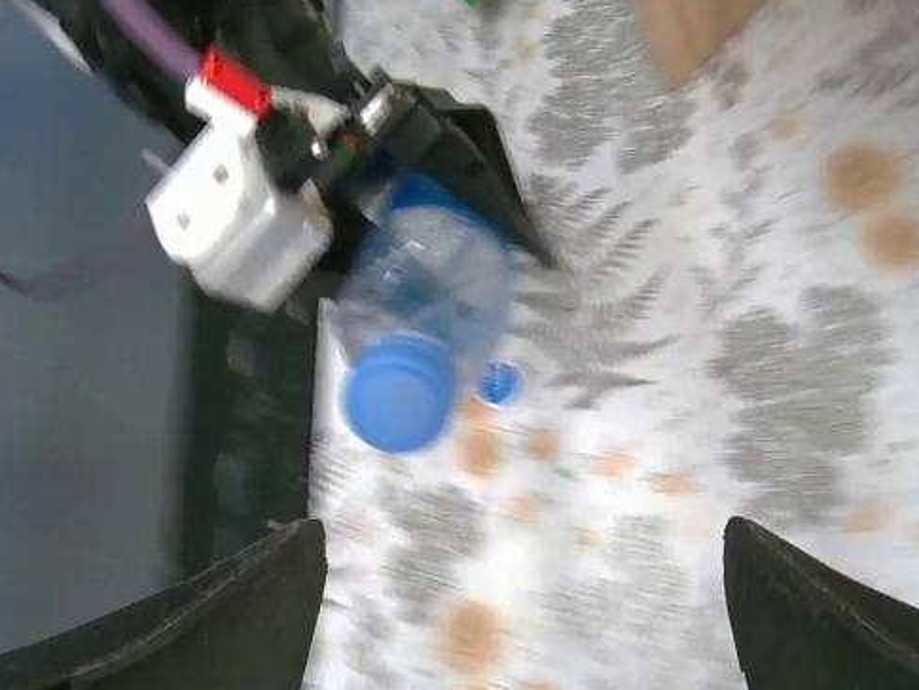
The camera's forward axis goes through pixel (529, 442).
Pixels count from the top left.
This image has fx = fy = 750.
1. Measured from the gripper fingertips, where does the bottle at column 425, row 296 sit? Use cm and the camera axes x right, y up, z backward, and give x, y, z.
(-3.9, 7.6, -14.1)
